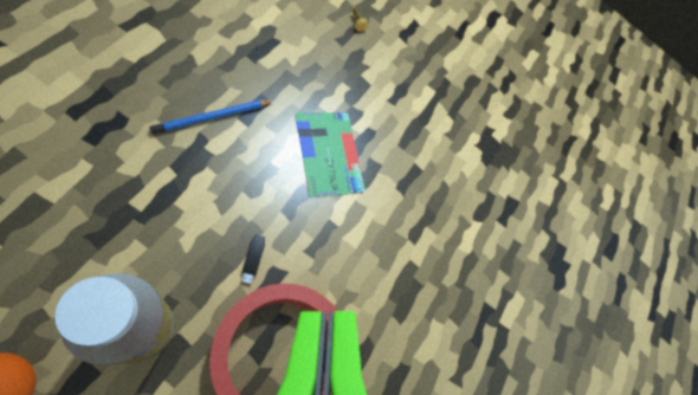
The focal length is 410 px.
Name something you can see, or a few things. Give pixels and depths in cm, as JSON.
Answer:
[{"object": "card", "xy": [329, 154], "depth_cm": 38.3}, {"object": "plug", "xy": [253, 259], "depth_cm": 32.4}, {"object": "pen", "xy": [207, 116], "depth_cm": 35.4}, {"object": "bottle", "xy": [112, 318], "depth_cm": 18.9}]

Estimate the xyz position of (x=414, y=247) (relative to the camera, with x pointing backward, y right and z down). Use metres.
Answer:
(-0.375, 0.061, 0.047)

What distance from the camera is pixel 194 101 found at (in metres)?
0.363

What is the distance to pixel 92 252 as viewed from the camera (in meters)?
0.298

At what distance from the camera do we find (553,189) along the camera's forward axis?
452 mm

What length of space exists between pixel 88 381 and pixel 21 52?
25.9 centimetres

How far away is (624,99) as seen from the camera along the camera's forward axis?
552 mm

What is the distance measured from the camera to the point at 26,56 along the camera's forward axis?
0.335 m

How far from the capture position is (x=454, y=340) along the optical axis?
1.162ft

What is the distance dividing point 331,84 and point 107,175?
21.5 cm

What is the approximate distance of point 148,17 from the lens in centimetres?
37.9

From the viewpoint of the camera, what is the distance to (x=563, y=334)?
389 mm

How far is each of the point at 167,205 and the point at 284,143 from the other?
0.111 m

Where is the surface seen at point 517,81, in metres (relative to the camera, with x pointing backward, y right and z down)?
(-0.499, 0.210, -0.145)
